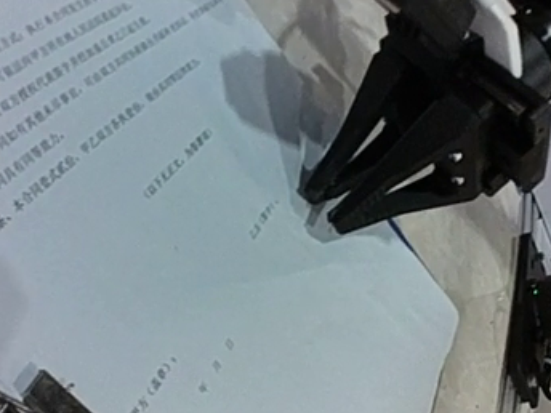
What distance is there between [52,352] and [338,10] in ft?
0.984

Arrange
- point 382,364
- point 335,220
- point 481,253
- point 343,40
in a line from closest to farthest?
point 335,220 → point 382,364 → point 343,40 → point 481,253

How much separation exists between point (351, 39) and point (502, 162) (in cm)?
16.5

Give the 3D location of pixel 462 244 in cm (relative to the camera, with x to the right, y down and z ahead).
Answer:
(14.8, 3.1, 41.7)

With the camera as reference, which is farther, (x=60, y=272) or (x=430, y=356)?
(x=430, y=356)

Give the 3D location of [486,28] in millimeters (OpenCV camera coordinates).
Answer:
(88, -73, 206)

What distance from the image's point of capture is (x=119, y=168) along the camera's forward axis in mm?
184

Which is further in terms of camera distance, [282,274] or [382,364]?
[382,364]

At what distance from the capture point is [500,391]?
0.406m

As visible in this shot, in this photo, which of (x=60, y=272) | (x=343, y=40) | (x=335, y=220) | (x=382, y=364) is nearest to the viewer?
(x=60, y=272)

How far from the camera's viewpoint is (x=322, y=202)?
0.274m

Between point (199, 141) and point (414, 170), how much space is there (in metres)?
0.093

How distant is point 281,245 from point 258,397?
0.224ft

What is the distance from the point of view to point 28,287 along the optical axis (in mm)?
146

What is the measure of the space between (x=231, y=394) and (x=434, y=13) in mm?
156

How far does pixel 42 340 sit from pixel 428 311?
250 millimetres

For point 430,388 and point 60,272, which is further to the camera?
point 430,388

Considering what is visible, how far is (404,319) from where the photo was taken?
0.307 m

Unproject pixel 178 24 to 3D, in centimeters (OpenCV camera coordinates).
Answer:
(-4.3, -7.9, 22.7)

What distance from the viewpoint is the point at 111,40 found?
19.5 centimetres

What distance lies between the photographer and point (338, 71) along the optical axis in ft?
1.097

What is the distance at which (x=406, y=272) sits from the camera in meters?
0.321

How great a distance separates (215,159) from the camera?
8.78 inches
